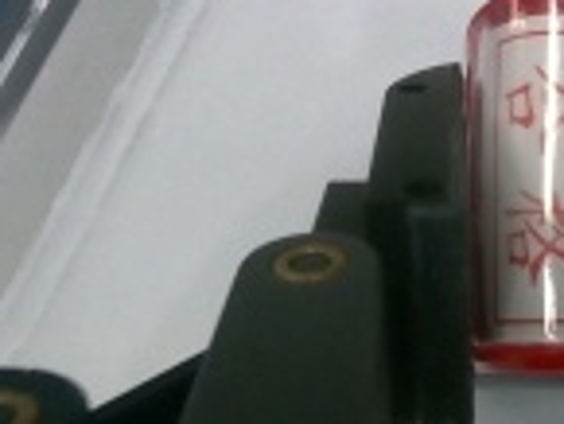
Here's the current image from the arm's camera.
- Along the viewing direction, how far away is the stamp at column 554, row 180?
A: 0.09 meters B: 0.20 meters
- A
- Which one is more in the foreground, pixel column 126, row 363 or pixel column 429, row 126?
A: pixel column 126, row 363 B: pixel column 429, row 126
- B
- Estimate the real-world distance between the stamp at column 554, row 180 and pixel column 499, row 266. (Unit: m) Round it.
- 0.01 meters
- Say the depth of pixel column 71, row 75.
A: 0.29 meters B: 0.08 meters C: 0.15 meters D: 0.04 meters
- C
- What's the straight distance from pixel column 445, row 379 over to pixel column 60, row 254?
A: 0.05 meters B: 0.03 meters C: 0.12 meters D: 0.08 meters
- D
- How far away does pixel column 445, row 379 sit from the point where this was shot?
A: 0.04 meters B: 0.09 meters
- B
